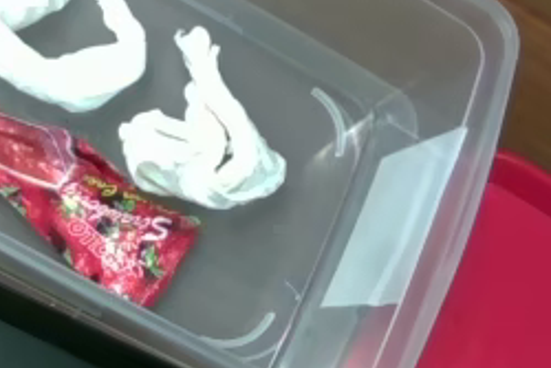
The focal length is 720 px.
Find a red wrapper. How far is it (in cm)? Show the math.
Pixel: (115, 232)
Endpoints: (27, 219), (83, 140)
Span in pixels = √((83 − 27)² + (219 − 140)²) = 97 px
Physical span ≈ 4.4 cm
Depth = focal length × physical span / span in pixels = 720 × 4.4 / 97 = 32.7 cm
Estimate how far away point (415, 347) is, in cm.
24.5
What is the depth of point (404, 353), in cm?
24.3
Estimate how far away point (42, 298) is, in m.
0.313
